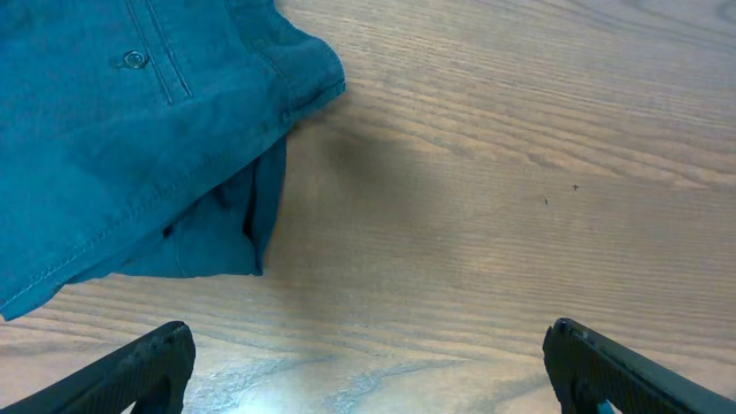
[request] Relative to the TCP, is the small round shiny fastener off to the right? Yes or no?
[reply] No.
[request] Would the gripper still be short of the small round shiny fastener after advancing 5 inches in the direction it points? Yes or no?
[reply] Yes.
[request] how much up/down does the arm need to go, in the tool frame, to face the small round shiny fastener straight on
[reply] Up 2.1 inches.
